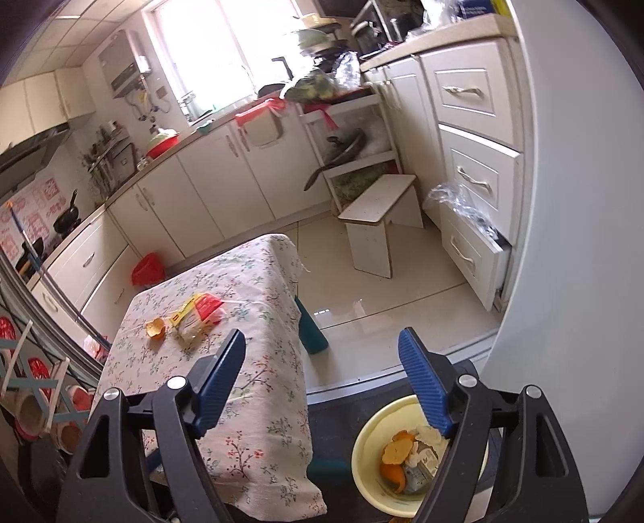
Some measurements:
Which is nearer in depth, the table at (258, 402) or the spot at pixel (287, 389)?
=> the table at (258, 402)
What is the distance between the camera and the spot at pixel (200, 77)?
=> 127.2 centimeters
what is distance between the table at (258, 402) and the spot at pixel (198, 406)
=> 22.2 centimeters
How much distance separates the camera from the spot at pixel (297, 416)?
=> 30.6 centimeters
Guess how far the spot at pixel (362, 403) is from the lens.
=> 60.0 centimeters
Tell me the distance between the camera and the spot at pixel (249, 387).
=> 27.3 centimeters
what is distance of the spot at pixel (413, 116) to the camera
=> 68.5 centimeters
